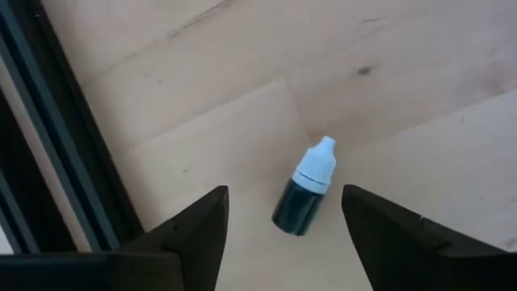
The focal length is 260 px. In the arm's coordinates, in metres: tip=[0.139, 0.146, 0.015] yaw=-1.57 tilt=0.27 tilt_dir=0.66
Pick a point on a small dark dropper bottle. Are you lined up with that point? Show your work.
Small dark dropper bottle: pixel (304, 198)
Spot straight below the gripper: (289, 175)
Offset right in the picture ≈ 0.008 m
Offset up in the picture ≈ -0.011 m
Picture right, in the arm's axes = (cos(yaw), sin(yaw)) = (cos(-1.57), sin(-1.57)) = (0.001, -1.000)
Picture up, in the arm's axes = (-sin(yaw), cos(yaw)) = (1.000, 0.001)
Move = offset right * picture right + offset up * picture up = 0.008 * (0.001, -1.000) + (-0.011) * (1.000, 0.001) = (-0.011, -0.008) m
New position = tip + move = (0.139, 0.146) + (-0.011, -0.008) = (0.128, 0.138) m
Distance to move = sqrt((-0.011)^2 + (-0.008)^2) = 0.014 m
Lined up (within 0.02 m)? 0.014 < 0.02, so yes
